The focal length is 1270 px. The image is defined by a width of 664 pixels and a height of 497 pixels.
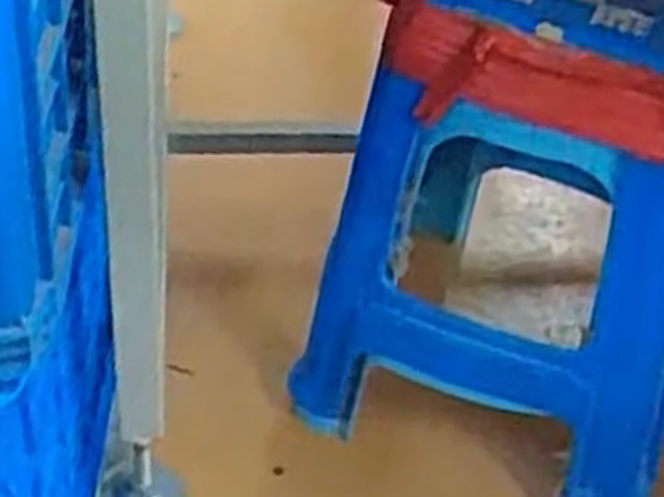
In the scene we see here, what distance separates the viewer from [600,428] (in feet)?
3.917

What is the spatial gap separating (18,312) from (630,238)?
521mm

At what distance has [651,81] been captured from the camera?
976 mm

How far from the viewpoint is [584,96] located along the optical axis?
1006 millimetres

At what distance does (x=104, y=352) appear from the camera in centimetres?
120.4

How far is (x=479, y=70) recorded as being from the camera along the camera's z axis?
1031 millimetres

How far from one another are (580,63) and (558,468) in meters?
0.428

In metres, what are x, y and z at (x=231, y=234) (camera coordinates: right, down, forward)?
(-0.120, -0.017, 1.526)

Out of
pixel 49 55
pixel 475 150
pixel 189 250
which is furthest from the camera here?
pixel 189 250

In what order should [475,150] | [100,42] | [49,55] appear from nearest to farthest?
[49,55] → [100,42] → [475,150]

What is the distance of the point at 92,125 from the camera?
3.431 feet

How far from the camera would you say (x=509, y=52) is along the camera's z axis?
3.341ft

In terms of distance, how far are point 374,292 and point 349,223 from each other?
0.072 meters

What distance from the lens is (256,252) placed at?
153.2 cm

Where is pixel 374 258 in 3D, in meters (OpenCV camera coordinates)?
(0.040, 0.010, 1.215)

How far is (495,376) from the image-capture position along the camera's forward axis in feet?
3.905

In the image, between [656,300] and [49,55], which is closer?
[49,55]

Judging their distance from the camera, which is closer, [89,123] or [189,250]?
[89,123]

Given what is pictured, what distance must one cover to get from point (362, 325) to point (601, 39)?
1.238ft

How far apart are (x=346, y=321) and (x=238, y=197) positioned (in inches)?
12.86

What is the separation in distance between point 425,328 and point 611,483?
23.4 cm

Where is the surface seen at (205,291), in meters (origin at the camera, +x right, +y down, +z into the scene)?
(-0.153, 0.052, 1.543)
